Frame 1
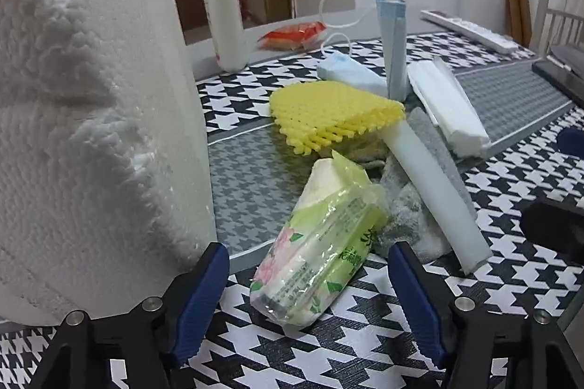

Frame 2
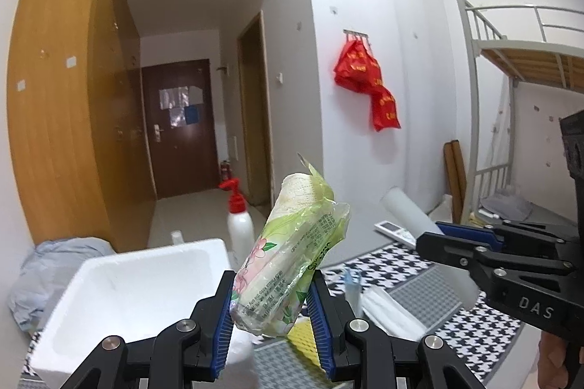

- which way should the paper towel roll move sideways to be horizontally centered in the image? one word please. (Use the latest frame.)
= left
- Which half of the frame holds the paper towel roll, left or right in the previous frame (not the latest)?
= left
